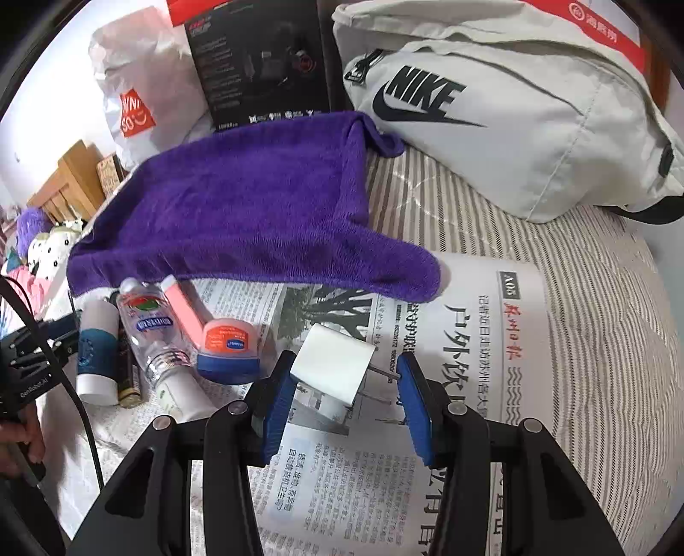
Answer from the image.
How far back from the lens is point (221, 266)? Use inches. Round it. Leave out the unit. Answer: 6
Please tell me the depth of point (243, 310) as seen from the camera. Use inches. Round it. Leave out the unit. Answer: 6
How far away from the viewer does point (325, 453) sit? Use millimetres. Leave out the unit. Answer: 113
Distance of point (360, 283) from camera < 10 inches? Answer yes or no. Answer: yes
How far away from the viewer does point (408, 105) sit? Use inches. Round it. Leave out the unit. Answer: 8
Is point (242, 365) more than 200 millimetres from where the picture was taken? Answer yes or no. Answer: no
